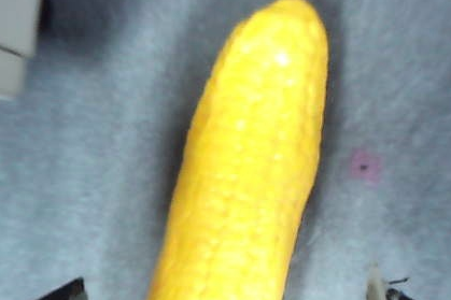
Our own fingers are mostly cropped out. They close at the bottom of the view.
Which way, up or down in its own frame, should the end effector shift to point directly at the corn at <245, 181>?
up
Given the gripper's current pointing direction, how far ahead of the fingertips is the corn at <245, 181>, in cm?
about 0.7cm
